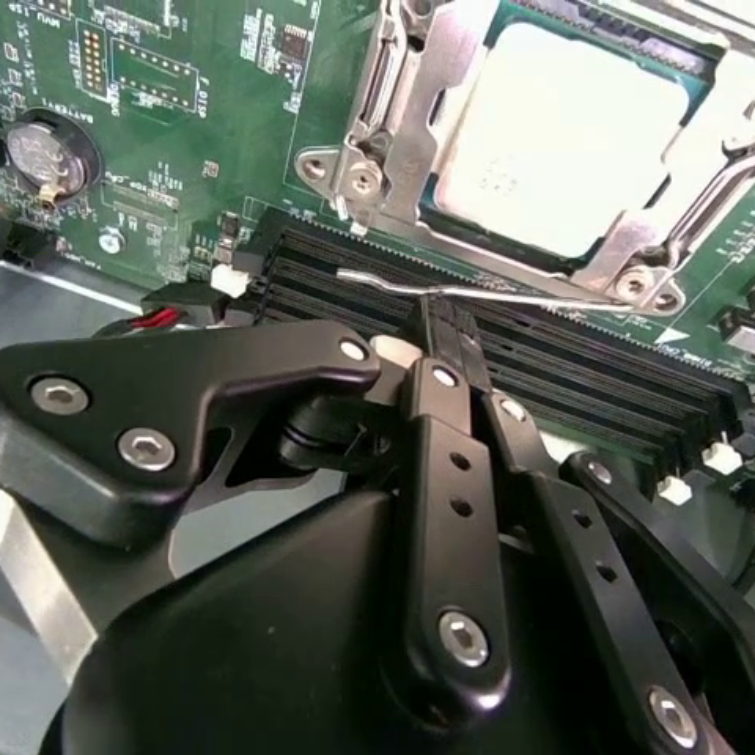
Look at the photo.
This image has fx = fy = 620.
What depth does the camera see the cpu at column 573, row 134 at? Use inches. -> Roughly 5 inches.
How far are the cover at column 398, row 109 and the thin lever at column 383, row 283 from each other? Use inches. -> Close to 2 inches.
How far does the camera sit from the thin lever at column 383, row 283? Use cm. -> Maybe 16 centimeters.
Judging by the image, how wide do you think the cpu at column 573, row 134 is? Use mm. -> Probably around 44 millimeters.
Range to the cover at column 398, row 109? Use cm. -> 13 centimeters.
